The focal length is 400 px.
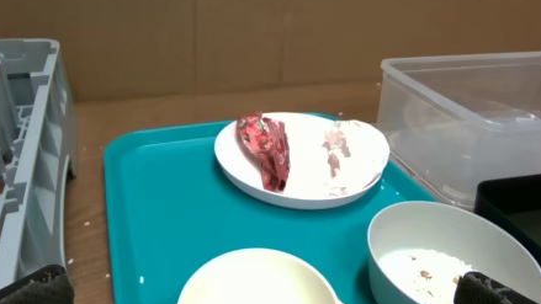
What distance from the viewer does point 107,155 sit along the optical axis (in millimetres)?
427

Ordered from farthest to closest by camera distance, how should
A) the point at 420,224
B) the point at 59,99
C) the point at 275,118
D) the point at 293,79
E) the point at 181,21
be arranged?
the point at 293,79 > the point at 181,21 > the point at 275,118 > the point at 59,99 > the point at 420,224

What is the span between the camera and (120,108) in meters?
0.565

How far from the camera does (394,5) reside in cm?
68.1

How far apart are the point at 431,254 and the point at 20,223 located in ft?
0.990

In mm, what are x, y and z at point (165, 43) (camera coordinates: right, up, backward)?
(-151, 156, -572)

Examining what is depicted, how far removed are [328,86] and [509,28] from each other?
1.392 ft

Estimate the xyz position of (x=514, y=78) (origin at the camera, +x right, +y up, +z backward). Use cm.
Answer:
(36.2, 11.0, -59.3)

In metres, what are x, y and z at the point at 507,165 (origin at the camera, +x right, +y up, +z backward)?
(0.233, -0.013, -0.395)

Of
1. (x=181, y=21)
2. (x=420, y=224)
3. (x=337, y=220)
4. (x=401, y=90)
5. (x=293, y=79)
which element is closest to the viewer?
(x=420, y=224)

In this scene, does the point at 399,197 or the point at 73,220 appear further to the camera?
the point at 399,197

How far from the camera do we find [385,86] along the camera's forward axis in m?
0.490

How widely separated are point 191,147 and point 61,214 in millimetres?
191

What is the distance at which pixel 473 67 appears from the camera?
0.557m

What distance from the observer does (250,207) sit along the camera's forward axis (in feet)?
1.282

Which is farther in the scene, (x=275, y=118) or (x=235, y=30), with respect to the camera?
(x=235, y=30)

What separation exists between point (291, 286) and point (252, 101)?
0.427 metres

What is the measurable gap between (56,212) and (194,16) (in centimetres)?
36.6

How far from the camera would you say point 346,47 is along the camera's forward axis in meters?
0.689

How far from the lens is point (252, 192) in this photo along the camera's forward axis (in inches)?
15.39

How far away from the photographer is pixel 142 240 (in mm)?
341

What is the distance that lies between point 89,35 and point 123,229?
1.021ft

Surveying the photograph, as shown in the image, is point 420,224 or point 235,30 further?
point 235,30
